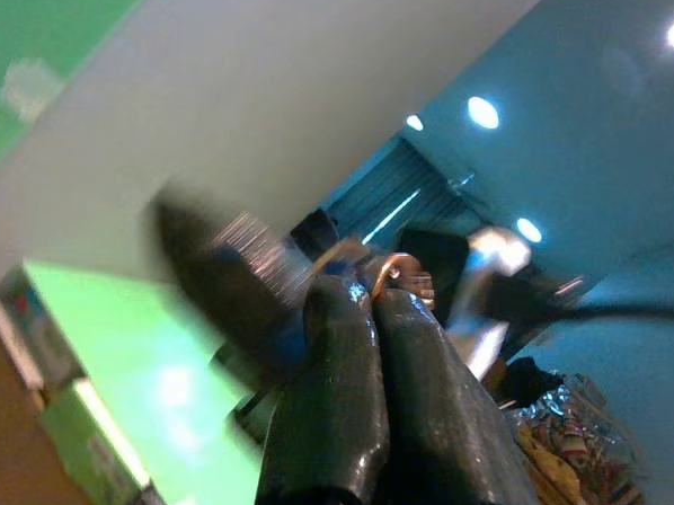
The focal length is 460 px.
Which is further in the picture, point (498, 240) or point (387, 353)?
point (498, 240)

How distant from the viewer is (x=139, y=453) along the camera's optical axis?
1.525 ft

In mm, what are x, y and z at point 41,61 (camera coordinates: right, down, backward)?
(-250, -161, -386)

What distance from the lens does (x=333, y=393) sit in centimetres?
6.1

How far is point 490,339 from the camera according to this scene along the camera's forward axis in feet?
0.57

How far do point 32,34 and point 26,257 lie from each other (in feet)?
0.99

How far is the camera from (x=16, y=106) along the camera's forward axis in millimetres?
402

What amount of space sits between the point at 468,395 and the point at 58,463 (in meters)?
0.55

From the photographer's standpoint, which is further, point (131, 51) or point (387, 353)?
point (131, 51)

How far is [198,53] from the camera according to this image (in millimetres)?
509

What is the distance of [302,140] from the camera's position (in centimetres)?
82.0

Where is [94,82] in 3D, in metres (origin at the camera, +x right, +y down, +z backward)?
(-0.234, -0.163, -0.440)

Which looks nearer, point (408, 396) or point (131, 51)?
point (408, 396)

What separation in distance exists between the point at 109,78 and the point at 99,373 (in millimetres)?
318

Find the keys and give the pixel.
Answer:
(397, 271)

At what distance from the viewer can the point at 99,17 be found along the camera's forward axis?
0.39 m

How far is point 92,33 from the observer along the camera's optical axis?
0.40 metres

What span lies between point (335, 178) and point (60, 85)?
609 mm
